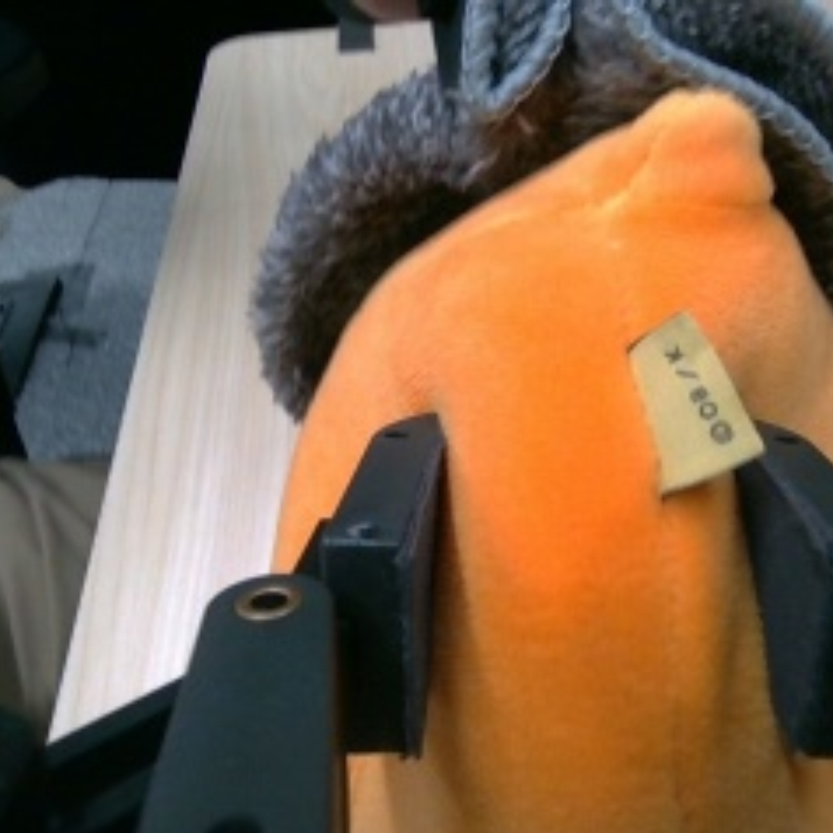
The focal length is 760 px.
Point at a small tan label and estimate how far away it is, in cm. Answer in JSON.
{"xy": [694, 407], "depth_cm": 8.5}
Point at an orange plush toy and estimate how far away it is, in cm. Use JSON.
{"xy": [554, 351], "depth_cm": 8.9}
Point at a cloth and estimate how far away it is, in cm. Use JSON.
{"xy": [817, 106], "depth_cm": 13.3}
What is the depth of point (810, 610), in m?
0.073
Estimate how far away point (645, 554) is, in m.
0.080
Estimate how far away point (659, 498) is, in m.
0.082
